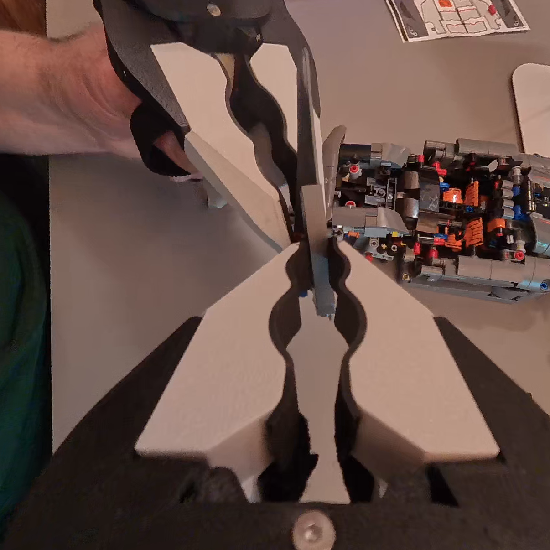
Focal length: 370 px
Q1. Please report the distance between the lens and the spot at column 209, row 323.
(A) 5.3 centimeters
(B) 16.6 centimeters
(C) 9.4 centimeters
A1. (C) 9.4 centimeters

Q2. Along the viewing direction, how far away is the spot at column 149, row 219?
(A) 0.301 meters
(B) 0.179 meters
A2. (A) 0.301 meters

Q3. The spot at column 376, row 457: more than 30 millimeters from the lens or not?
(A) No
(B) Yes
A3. (B) Yes

